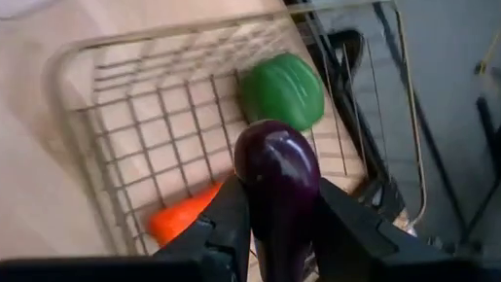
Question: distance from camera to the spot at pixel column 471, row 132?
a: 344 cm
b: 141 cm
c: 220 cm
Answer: c

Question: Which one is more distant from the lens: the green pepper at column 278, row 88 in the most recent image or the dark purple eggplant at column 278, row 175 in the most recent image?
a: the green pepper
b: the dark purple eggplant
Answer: a

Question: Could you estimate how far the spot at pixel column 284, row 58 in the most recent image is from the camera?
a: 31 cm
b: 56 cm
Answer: a

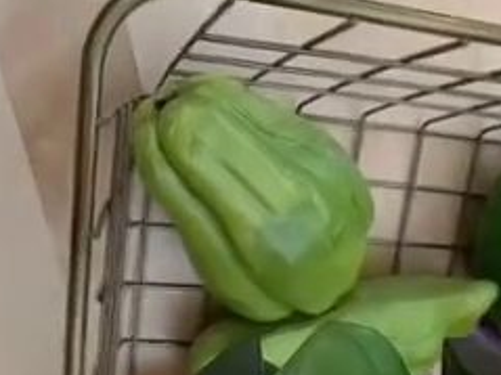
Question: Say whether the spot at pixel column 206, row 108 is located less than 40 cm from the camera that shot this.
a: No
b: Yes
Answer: b

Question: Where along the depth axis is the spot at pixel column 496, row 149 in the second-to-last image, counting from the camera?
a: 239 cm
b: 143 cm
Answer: a

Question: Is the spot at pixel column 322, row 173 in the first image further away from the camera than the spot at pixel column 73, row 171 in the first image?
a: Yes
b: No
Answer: a

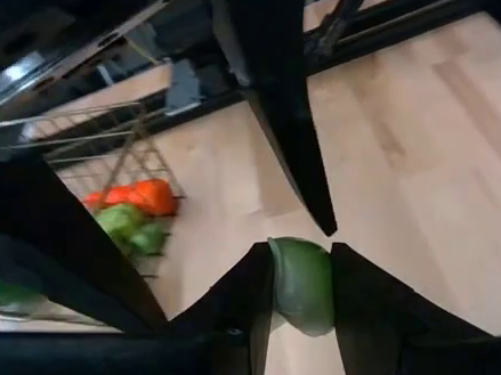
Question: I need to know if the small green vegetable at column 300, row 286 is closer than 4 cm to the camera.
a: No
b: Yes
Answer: a

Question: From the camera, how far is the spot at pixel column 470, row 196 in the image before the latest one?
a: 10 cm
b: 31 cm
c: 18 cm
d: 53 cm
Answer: b

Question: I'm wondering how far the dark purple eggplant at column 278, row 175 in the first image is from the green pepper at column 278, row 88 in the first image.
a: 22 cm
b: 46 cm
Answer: a

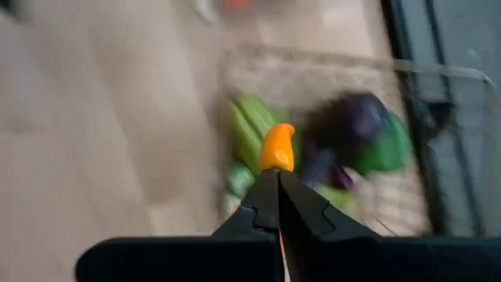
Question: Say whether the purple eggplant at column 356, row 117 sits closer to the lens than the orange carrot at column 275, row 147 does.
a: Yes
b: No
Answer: b

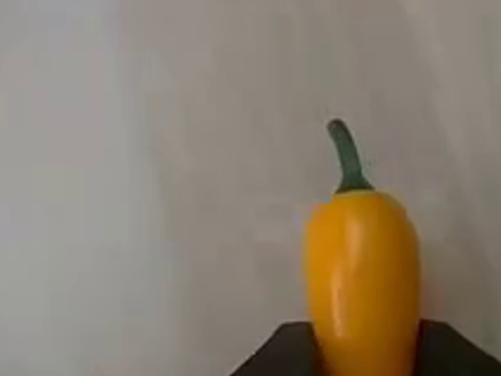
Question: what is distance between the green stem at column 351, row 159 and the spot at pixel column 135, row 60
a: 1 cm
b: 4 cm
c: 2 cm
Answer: b

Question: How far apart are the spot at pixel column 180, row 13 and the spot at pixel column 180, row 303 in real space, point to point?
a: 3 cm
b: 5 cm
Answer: b

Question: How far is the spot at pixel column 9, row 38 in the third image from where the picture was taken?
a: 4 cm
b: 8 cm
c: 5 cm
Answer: b

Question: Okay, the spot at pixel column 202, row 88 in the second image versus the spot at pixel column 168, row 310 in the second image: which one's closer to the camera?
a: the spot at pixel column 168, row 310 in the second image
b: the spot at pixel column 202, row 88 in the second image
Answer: b

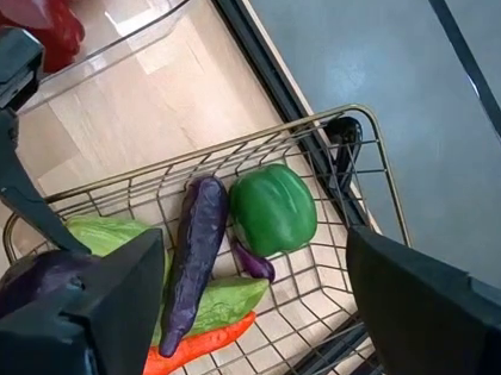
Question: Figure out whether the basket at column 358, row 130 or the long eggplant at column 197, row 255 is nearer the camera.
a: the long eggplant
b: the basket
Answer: a

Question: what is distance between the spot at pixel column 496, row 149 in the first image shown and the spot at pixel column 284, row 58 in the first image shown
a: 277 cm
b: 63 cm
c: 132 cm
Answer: a

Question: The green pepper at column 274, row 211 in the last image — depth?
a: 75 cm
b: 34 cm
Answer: b

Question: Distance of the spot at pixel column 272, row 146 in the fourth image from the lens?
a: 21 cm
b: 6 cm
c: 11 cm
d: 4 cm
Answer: c

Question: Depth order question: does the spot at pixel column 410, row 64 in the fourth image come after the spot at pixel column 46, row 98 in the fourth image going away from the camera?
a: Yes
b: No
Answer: a

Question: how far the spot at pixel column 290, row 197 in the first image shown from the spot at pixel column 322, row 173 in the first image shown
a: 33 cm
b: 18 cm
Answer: a

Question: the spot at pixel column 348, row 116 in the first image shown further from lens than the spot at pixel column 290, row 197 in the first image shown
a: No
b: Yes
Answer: b

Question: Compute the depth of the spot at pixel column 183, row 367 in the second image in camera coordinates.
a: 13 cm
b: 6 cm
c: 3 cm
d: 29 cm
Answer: d

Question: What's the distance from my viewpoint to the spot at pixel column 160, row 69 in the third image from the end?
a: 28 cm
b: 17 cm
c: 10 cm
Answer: a

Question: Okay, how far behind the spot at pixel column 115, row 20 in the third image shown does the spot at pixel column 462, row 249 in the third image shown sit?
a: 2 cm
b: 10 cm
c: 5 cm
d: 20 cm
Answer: d

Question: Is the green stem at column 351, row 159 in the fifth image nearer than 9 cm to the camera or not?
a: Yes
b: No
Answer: b

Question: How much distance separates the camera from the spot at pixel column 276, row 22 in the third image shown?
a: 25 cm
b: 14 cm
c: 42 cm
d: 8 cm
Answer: d

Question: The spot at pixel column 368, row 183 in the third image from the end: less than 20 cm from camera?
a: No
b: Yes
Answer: a

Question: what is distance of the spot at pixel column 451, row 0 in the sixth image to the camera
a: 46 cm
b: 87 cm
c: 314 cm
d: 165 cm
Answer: d

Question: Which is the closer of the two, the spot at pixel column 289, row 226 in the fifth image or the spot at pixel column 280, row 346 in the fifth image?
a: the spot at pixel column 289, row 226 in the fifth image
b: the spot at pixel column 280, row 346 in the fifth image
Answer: b

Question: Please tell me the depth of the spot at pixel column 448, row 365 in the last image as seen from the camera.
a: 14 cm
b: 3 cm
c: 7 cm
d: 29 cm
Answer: c

